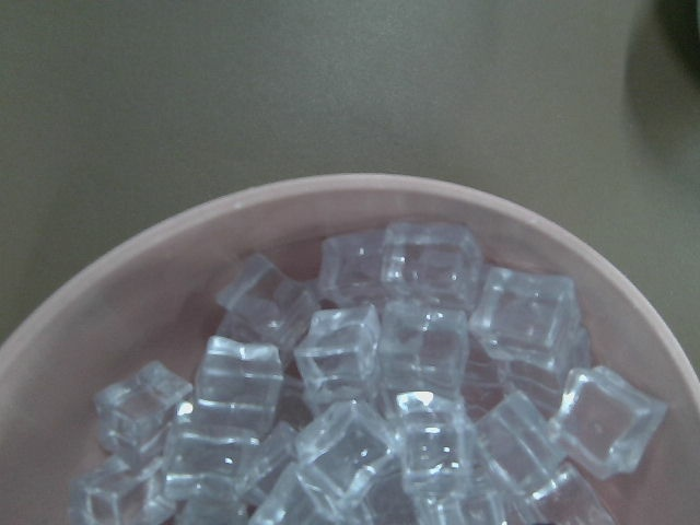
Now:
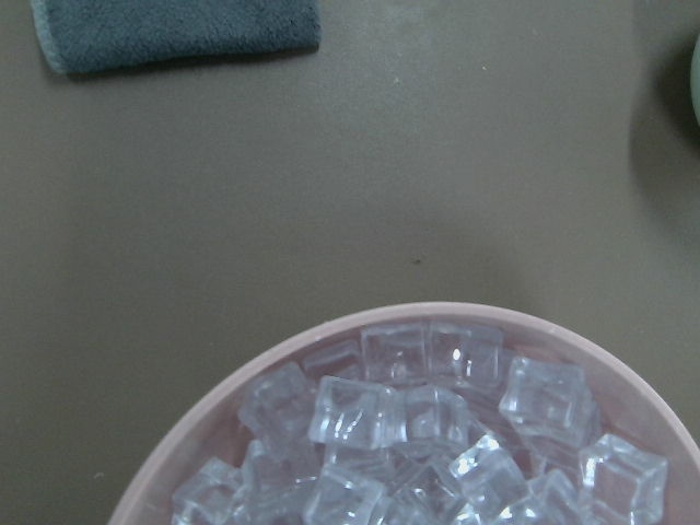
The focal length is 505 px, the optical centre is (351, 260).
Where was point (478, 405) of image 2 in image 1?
[440, 322]
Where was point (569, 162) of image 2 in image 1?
[559, 81]
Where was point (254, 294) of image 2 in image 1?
[191, 202]
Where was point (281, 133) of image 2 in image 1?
[232, 17]
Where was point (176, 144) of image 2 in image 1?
[106, 19]
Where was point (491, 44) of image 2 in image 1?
out of view
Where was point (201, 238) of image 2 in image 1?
[131, 132]
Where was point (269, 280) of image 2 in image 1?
[210, 187]
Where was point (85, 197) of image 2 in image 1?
out of view
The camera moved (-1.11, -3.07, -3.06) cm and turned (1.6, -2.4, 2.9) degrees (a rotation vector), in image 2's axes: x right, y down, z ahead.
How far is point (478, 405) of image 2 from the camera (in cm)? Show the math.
In image 1: (440, 322)
Lens distortion: small
With the camera's turn undone = (440, 322) rotated by (-1.6, 2.4, -2.9) degrees = (466, 332)
Shift in y = 332 − 405 = -73 px
Pixels from centre = 332 − 260 = 72 px
Depth = (focal length × move down − pixels from centre × move ahead) / shift = (505 × (-3.07) − 72 × (-3.06)) / (-73) = (-1550.35 − (-220.32)) / (-73) = -1330.03 / (-73) = 18.2 cm
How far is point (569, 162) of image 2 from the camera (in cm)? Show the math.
In image 1: (559, 81)
Lens distortion: small
With the camera's turn undone = (559, 81) rotated by (-1.6, 2.4, -2.9) degrees = (573, 83)
Shift in y = 83 − 162 = -79 px
Pixels from centre = 83 − 260 = -177 px
Depth = (focal length × move down − pixels from centre × move ahead) / shift = (505 × (-3.07) − (-177) × (-3.06)) / (-79) = (-1550.35 − 541.62) / (-79) = -2091.97 / (-79) = 26.5 cm
